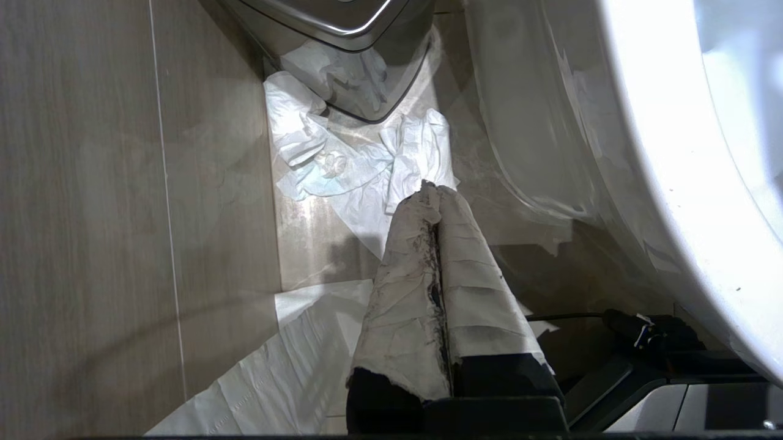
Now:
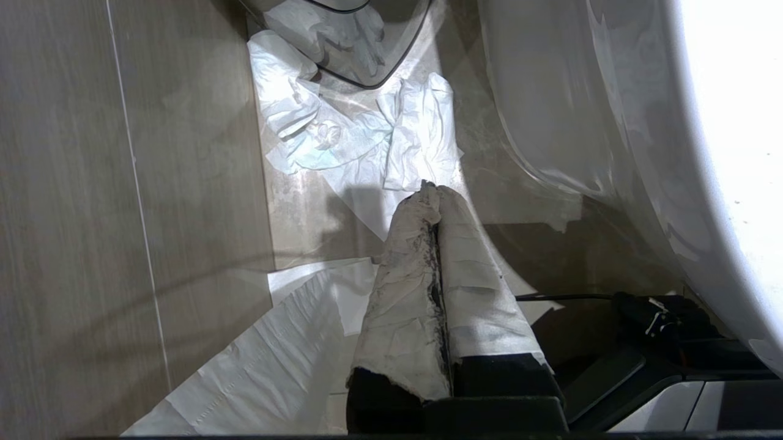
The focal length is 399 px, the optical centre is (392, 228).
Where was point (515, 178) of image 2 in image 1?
[509, 205]
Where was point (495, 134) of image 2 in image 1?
[489, 164]
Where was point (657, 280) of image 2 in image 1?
[648, 302]
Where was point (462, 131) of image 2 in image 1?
[458, 161]
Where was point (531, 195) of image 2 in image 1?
[524, 220]
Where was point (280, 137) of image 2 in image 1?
[290, 166]
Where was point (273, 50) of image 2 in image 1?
[286, 89]
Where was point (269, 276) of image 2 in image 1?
[276, 297]
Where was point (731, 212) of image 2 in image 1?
[669, 200]
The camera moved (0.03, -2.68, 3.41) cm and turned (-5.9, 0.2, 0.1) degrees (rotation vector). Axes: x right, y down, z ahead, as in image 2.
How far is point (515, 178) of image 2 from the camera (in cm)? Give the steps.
Same point in image 1: (509, 205)
Lens distortion: small
Without the rotation = (509, 205) rotated by (5.9, -0.2, -0.1) degrees = (509, 163)
Shift in y = 163 − 178 = -15 px
Pixels from centre = 163 − 228 = -65 px
Depth = (focal length × move down − pixels from centre × move ahead) / shift = (399 × (-2.68) − (-65) × 3.41) / (-15) = (-1069.32 − (-221.65)) / (-15) = -847.67 / (-15) = 56.5 cm
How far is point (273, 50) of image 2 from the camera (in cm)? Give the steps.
Same point in image 1: (286, 89)
Lens distortion: small
Without the rotation = (286, 89) rotated by (5.9, -0.2, -0.1) degrees = (280, 41)
Shift in y = 41 − 50 = -9 px, too small to triangulate
Estimated depth ≈ 52.0 cm
